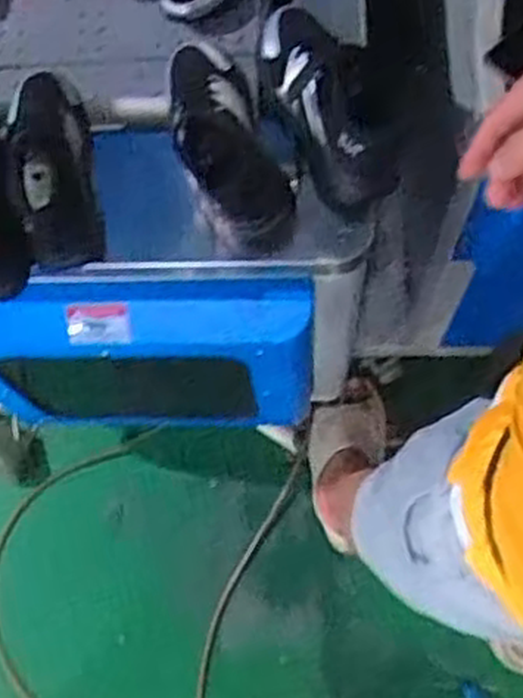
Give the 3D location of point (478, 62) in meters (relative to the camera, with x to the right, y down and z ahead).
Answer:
(0.233, -0.309, 0.927)

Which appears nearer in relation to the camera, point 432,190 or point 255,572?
point 432,190

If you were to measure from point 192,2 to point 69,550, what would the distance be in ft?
2.967

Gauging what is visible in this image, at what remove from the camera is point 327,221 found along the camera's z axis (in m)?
0.879

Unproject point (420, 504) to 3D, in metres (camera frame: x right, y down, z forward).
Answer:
(0.129, 0.126, 0.721)

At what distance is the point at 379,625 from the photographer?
1495 mm

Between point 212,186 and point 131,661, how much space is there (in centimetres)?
96.0

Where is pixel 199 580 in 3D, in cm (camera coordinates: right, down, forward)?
(-10.8, 40.0, 152.1)

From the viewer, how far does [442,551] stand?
71.8cm

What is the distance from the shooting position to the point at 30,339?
3.264 feet

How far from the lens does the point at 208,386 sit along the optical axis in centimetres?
126.7

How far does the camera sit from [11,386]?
1151 mm

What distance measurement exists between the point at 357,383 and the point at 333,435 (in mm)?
104

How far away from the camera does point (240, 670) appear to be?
1476 millimetres

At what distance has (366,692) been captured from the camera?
1.469m

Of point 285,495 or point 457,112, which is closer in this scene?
point 457,112

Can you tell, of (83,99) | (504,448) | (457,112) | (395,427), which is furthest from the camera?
(395,427)

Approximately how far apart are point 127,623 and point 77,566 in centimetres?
13.0

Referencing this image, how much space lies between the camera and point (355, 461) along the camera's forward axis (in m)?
1.491

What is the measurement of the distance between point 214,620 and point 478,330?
2.161 feet

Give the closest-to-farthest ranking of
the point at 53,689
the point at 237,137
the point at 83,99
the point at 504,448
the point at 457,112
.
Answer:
the point at 504,448 → the point at 237,137 → the point at 83,99 → the point at 457,112 → the point at 53,689

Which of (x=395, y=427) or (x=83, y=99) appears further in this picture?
(x=395, y=427)

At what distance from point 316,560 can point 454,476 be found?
36.37 inches
